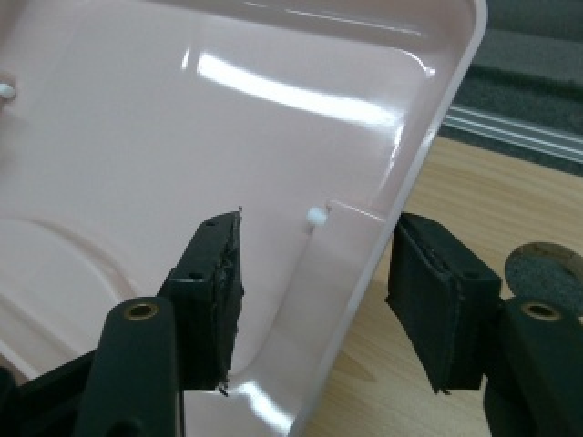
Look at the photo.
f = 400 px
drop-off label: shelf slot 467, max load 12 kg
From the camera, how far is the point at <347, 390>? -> 8.4 inches.
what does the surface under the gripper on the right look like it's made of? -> light wood or wood laminate
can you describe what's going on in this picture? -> two black gripper fingers are positioned on either side of the edge of a shiny, pale pink plastic tray or lid. it's over a light wood-grain surface with a round hole in it, and there's a dark grey area in the top right corner.
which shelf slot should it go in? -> slot 467
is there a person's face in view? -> no, there's no face in view.
